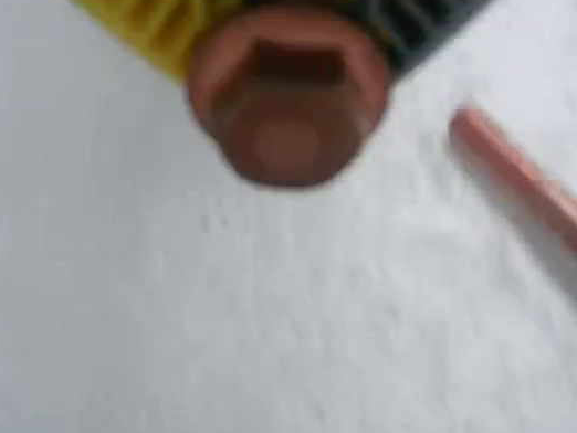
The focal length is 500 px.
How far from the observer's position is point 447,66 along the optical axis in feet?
0.765

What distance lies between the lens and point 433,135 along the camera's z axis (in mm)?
240

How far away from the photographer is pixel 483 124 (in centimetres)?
23.1

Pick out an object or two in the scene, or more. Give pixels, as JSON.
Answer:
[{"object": "copper bolt", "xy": [286, 94]}, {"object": "loose bolt", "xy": [563, 210]}]

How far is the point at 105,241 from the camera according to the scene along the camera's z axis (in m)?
0.259

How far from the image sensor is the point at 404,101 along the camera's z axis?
0.780 ft

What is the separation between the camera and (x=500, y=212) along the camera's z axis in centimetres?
24.8

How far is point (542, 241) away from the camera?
250 mm

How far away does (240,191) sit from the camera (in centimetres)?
25.2
